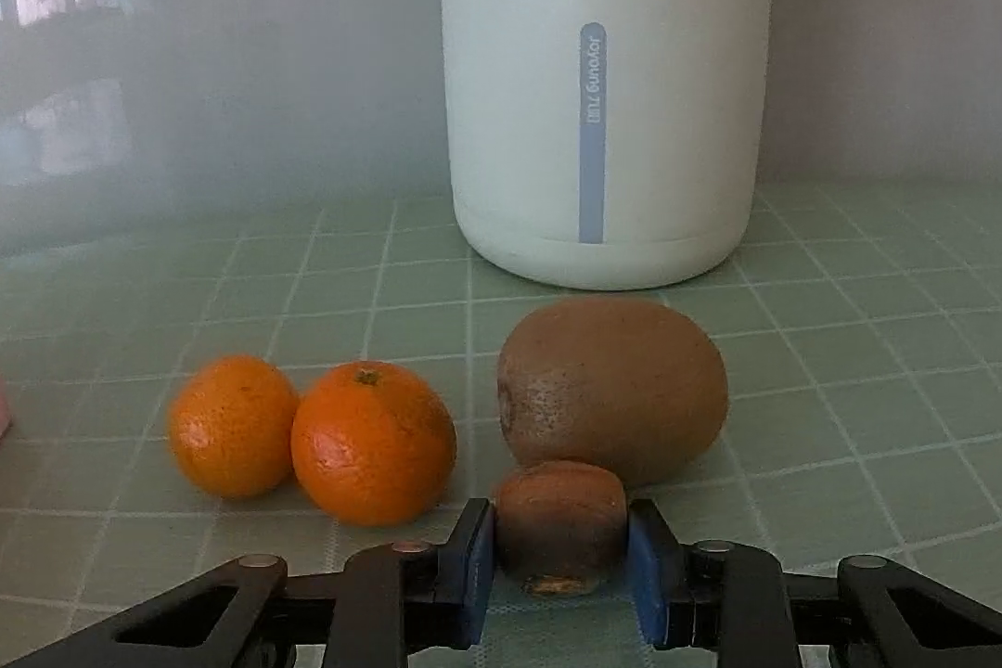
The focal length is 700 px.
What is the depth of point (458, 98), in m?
0.25
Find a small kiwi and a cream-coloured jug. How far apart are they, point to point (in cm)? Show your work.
Small kiwi: pixel (560, 524), depth ≈ 12.6 cm
Cream-coloured jug: pixel (609, 17), depth ≈ 20.5 cm
Difference in the image plane ≈ 14.1 cm
Depth difference = 20.5 - 12.6 = 7.9 cm
Straight-line distance = √(difference in the image plane² + depth difference²) = √(14.1² + 7.9²) = 16.2 cm
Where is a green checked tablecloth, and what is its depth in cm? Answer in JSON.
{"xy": [980, 453], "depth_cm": 19.0}
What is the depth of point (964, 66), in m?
0.35
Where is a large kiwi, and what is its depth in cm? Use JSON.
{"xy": [610, 392], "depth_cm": 16.2}
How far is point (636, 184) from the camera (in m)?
0.24
